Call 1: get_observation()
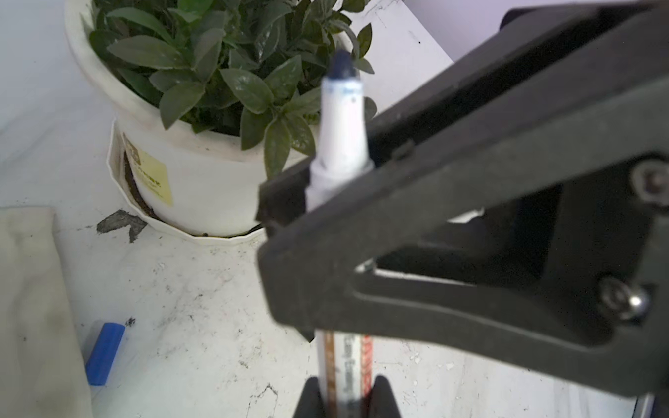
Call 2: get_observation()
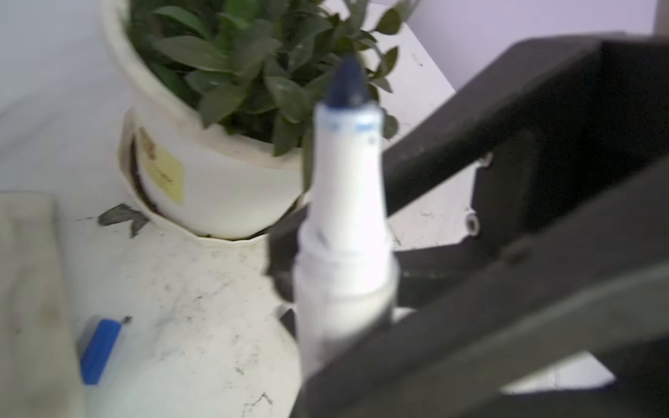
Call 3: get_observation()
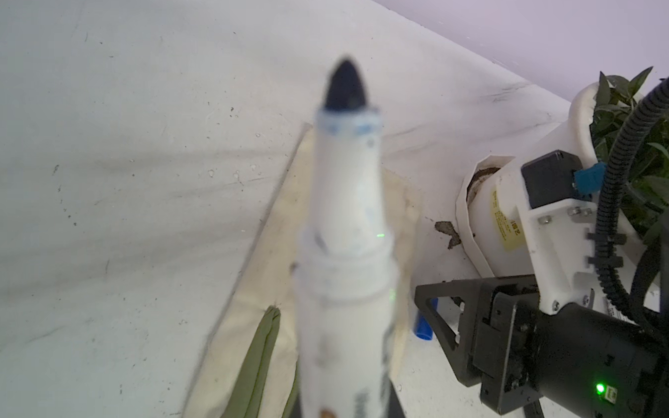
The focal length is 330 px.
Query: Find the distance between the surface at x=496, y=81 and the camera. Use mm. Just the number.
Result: 459
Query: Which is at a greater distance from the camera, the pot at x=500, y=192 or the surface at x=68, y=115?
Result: pot at x=500, y=192
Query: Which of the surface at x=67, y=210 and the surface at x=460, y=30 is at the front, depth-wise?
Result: surface at x=67, y=210
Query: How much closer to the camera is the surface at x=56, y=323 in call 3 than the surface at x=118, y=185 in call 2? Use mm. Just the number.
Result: 69
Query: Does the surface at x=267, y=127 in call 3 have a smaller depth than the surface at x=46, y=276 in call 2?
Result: nope
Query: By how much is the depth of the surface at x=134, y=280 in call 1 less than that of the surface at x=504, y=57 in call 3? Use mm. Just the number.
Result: 228
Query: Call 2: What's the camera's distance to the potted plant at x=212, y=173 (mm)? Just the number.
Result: 201
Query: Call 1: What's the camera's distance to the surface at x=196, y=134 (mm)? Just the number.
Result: 161
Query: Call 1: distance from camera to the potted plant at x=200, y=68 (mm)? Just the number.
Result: 146
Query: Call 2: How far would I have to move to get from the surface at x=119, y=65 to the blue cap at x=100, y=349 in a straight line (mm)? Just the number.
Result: 158
